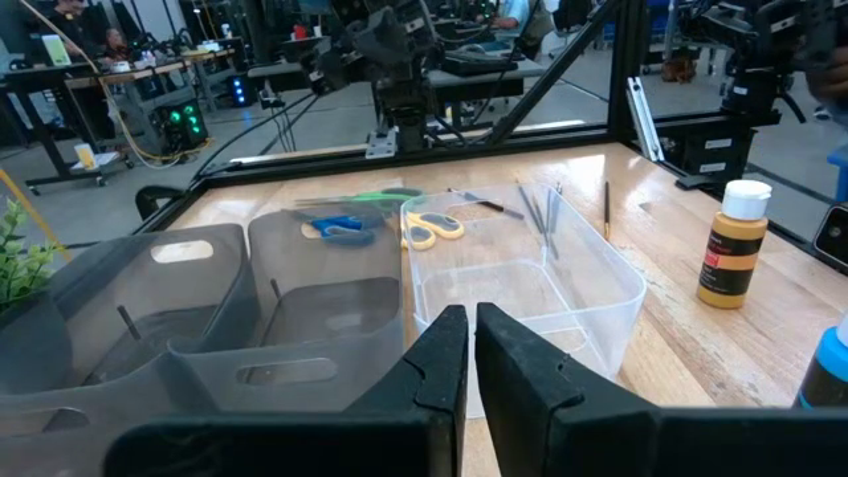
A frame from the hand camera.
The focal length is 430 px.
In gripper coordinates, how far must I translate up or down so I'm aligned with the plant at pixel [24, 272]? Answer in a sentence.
The gripper's vertical error to the plant at pixel [24, 272], expressed in its own frame, is 2.7 in down.
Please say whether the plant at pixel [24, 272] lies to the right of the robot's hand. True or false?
False.
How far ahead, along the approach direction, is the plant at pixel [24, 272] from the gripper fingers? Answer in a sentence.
Ignoring sideways offset, the plant at pixel [24, 272] is ahead of the fingertips along the tool axis by 7.1 in.
